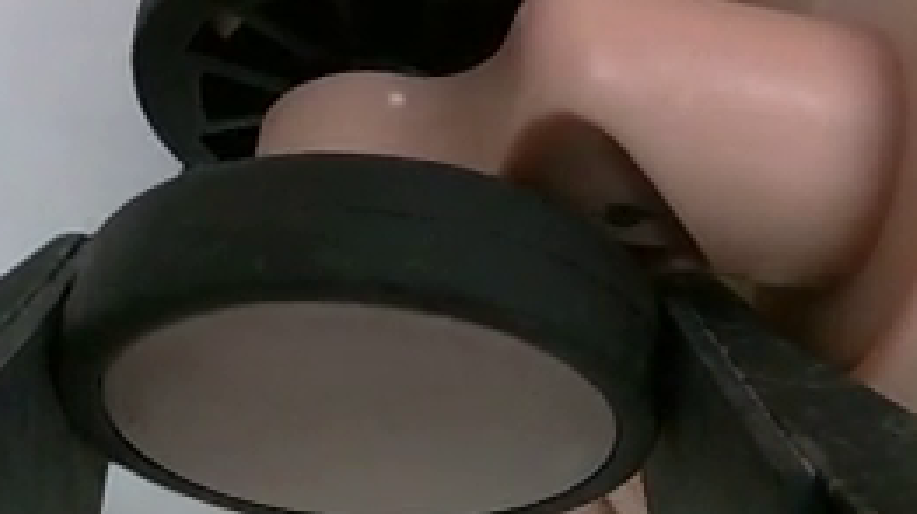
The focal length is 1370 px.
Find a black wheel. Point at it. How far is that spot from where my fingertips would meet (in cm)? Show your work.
Where the fingertips would meet: at (386, 273), depth: about 14.9 cm
Black wheel: at (316, 340), depth: about 11.7 cm
Ahead = object depth - fingertip depth = 11.7 - 14.9 = -3.2 cm
Right of the fingertips: about -0.5 cm
Down from the fingertips: about 0.2 cm
Straight-line distance = sqrt(ahead^2 + right^2 + down^2) = sqrt((-3.2)^2 + (-0.5)^2 + 0.2^2) = 3.2 cm
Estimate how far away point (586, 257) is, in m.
0.119
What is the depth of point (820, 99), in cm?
11.7
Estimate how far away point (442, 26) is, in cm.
12.8
